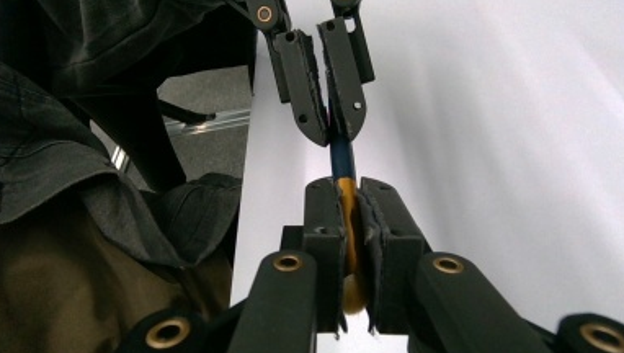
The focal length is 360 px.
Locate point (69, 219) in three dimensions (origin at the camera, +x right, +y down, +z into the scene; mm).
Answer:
(-202, 36, 294)

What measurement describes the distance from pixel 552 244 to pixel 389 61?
0.200 m

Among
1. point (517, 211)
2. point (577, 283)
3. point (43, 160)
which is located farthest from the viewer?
point (43, 160)

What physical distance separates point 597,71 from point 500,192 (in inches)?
5.15

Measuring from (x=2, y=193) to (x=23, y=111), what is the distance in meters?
0.063

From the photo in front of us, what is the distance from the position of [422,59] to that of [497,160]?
12.2cm

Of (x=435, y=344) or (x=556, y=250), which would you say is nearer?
(x=435, y=344)

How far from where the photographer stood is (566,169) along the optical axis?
8.66 inches

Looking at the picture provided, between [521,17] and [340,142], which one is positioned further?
[521,17]

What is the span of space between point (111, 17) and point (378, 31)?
0.233m

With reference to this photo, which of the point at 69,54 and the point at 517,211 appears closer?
the point at 517,211

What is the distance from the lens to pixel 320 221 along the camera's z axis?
8.1 cm

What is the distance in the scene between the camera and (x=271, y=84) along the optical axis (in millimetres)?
338

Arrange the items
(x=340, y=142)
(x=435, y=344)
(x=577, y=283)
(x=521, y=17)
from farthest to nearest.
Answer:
(x=521, y=17) → (x=577, y=283) → (x=340, y=142) → (x=435, y=344)

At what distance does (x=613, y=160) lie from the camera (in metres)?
0.216

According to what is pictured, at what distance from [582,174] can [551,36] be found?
0.460 feet

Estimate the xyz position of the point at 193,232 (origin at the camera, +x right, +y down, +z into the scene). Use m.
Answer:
(-0.114, 0.054, 0.342)

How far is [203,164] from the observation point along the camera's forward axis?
1.126m

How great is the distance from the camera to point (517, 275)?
19.1cm

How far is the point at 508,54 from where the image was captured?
0.291 meters

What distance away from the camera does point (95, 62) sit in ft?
0.921

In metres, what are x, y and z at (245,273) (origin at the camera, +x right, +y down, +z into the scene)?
(-0.043, 0.063, 0.230)

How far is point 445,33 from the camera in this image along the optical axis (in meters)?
0.326
